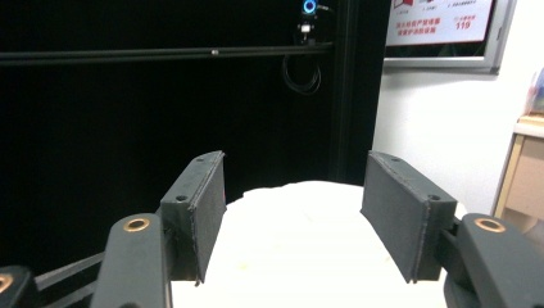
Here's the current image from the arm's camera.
**What's the depth of the surface at <113, 200> in this frame, in centimeters?**
114 centimetres.

**what's the real distance the surface at <299, 157> to the surface at <50, 144>
[centimeters]**
115 centimetres.

**Could you check which is nearer to the camera, the surface at <434, 13> or the surface at <299, 157>?**
The surface at <434, 13>.

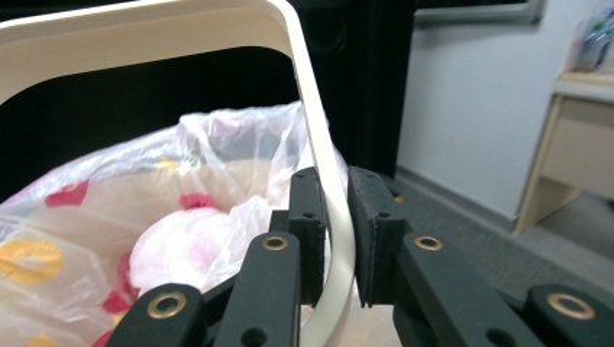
**What's the depth of the surface at <61, 116> in this frame, in centimeters?**
105 centimetres.

**what's the real distance the surface at <338, 78> to the surface at <387, 70>
[centimeters]**
25 centimetres.

**Could you check which is nearer to the camera, the surface at <110, 109> or the surface at <527, 220>?**
The surface at <110, 109>.

